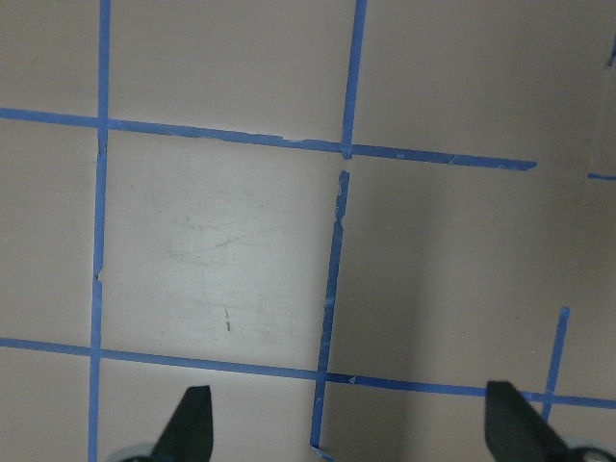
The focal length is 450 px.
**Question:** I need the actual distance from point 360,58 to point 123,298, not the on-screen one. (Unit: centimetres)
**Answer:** 34 centimeters

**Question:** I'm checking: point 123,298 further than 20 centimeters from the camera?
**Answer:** Yes

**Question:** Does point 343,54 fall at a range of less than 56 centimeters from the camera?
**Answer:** Yes

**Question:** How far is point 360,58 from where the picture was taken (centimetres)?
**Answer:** 42 centimeters

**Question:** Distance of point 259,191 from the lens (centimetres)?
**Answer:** 44 centimeters

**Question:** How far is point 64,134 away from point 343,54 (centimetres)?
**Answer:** 28 centimeters

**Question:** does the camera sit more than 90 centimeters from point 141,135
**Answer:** No

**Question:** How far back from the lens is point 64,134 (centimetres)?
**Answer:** 44 centimeters

